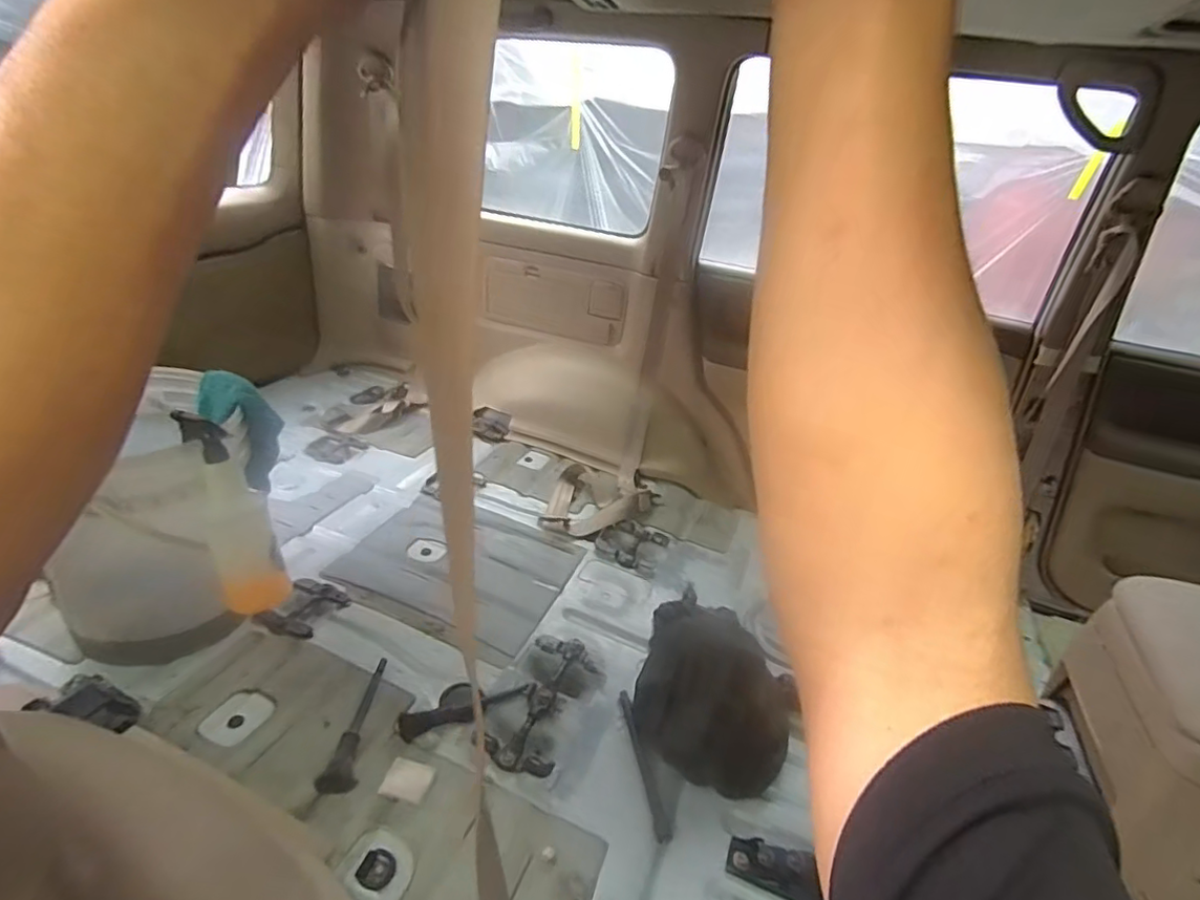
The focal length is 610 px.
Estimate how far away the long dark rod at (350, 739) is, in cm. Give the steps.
Opposite edges: (387, 660), (316, 791)
Real span across the view ≈ 22.0 cm
Span in the image = √((387 − 316)² + (791 − 660)²) = 149 px
Depth = focal length × real span ÷ span in the image = 610 × 22.0 ÷ 149 = 90.1 cm
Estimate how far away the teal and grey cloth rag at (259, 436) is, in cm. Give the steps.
Opposite edges: (205, 371), (274, 466)
Real span across the view ≈ 19.2 cm
Span in the image = √((274 − 205)² + (466 − 371)²) = 117 px
Depth = focal length × real span ÷ span in the image = 610 × 19.2 ÷ 117 = 100.1 cm
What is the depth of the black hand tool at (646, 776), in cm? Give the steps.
Opposite edges: (626, 691), (667, 843)
Real span across the view ≈ 23.8 cm
Span in the image = √((667 − 626)² + (843 − 691)²) = 157 px
Depth = focal length × real span ÷ span in the image = 610 × 23.8 ÷ 157 = 92.5 cm
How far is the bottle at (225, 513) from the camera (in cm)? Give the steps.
Opposite edges: (194, 414), (260, 614)
Real span across the view ≈ 30.2 cm
Span in the image = √((260 − 194)² + (614 − 414)²) = 211 px
Depth = focal length × real span ÷ span in the image = 610 × 30.2 ÷ 211 = 87.3 cm
